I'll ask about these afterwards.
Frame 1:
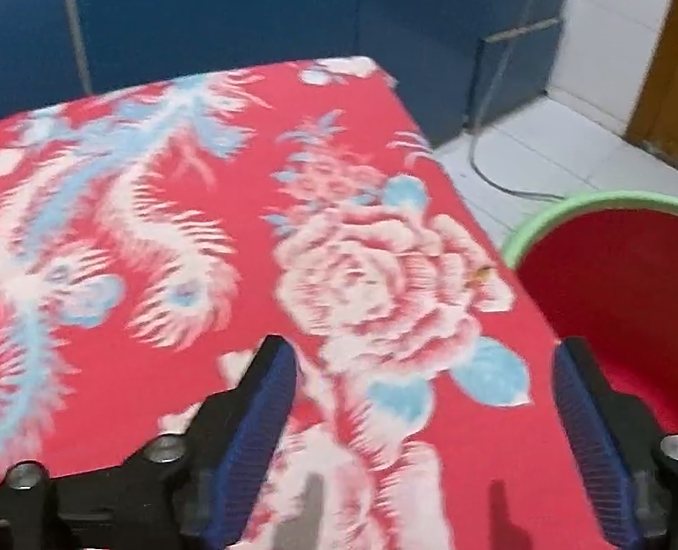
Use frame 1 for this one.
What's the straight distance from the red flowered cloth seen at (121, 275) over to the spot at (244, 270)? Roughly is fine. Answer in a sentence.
The spot at (244, 270) lies at a distance from the red flowered cloth seen at (121, 275) of about 0.07 m.
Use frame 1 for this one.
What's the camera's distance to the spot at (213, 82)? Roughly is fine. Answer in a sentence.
The range from the camera to the spot at (213, 82) is 0.40 m.
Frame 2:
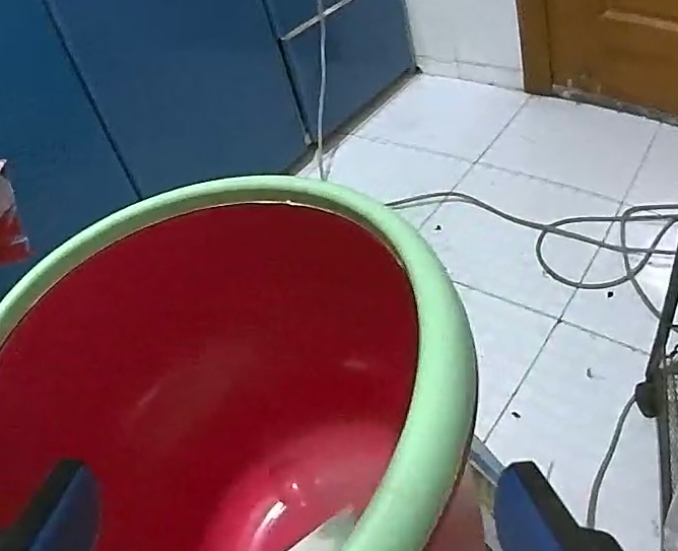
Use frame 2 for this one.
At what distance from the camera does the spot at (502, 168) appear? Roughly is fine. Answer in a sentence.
The camera sees the spot at (502, 168) at a depth of 1.14 m.
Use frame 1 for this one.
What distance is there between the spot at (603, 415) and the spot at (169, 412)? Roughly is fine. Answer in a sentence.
The vector from the spot at (603, 415) to the spot at (169, 412) has a length of 0.19 m.
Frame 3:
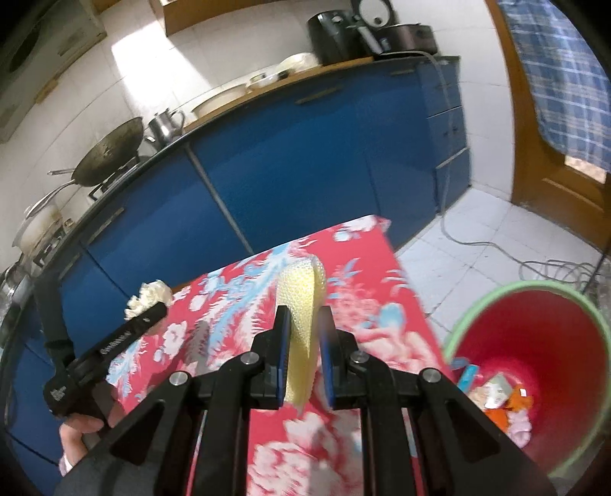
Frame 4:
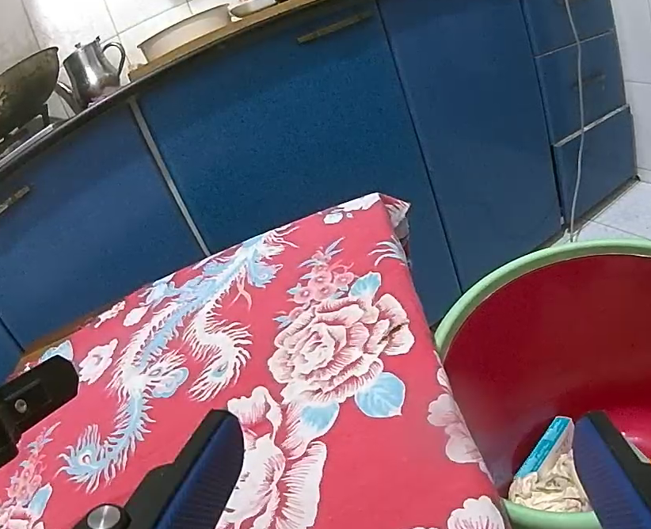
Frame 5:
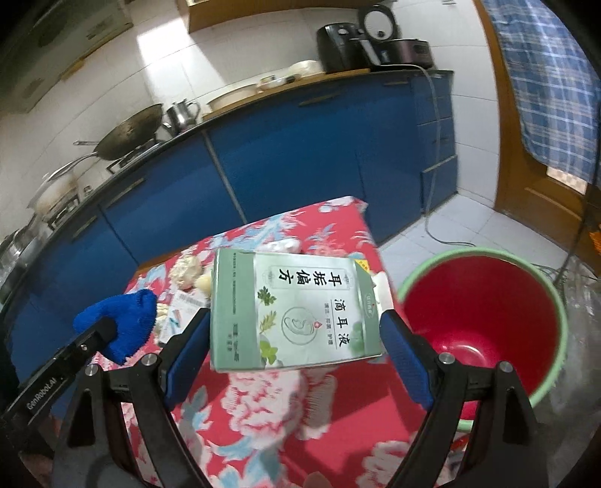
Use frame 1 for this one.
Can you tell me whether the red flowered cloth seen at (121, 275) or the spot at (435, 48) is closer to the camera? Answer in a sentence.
Of the red flowered cloth seen at (121, 275) and the spot at (435, 48), nearest the camera position is the red flowered cloth seen at (121, 275).
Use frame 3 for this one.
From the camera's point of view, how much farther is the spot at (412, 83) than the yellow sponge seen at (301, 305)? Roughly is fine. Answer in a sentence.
The spot at (412, 83) is farther from the camera than the yellow sponge seen at (301, 305) by 0.53 m.
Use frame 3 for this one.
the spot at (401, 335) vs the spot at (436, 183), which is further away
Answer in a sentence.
When the spot at (401, 335) and the spot at (436, 183) are compared by camera distance, the farther is the spot at (436, 183).
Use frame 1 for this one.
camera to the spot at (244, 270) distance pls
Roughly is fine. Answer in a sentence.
The image puts the spot at (244, 270) at a depth of 0.27 m.
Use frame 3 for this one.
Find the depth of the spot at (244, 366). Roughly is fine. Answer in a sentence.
Along the camera's viewing axis, the spot at (244, 366) is 0.07 m out.
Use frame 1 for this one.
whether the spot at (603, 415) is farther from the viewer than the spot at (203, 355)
No.
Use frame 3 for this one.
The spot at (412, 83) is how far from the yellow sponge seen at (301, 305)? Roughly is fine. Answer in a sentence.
The straight-line distance between the yellow sponge seen at (301, 305) and the spot at (412, 83) is 0.94 m.
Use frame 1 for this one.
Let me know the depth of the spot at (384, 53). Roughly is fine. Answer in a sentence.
From where the picture was taken, the spot at (384, 53) is about 0.91 m away.
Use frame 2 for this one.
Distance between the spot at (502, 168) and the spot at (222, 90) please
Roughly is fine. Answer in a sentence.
As the crow flies, the spot at (502, 168) to the spot at (222, 90) is 0.53 m.
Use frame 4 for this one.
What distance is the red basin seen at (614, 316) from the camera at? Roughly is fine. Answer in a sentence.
Along the camera's viewing axis, the red basin seen at (614, 316) is 0.37 m out.
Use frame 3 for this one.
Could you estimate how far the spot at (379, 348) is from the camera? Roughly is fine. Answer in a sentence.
The z-distance from the camera to the spot at (379, 348) is 0.20 m.
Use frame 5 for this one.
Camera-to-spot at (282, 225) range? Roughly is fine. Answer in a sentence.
The range from the camera to the spot at (282, 225) is 0.43 m.
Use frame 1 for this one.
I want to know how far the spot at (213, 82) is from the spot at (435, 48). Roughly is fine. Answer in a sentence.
As the crow flies, the spot at (213, 82) to the spot at (435, 48) is 0.73 m.
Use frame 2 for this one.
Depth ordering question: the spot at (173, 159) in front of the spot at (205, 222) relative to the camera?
No.
